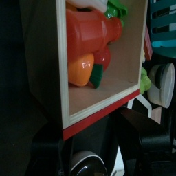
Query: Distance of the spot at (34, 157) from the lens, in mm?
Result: Depth: 68 millimetres.
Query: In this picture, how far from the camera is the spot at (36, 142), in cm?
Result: 7 centimetres or so.
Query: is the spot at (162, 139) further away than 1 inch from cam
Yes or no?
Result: yes
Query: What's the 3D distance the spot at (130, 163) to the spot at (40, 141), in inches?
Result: That's roughly 3 inches.
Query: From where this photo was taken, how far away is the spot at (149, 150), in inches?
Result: Its depth is about 3 inches.
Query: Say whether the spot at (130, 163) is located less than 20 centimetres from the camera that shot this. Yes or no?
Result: yes
